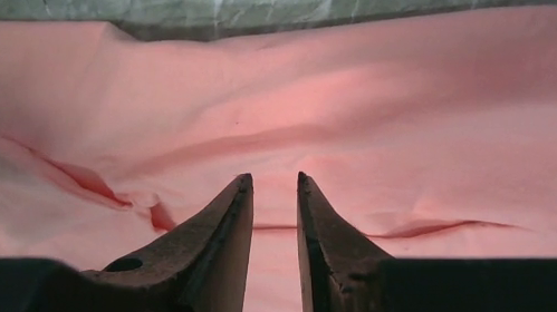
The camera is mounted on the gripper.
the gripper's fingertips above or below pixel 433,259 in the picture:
above
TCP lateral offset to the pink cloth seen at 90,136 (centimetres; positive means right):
-10.5
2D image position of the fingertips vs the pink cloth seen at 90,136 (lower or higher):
lower
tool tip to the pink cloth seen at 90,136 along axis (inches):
2.8
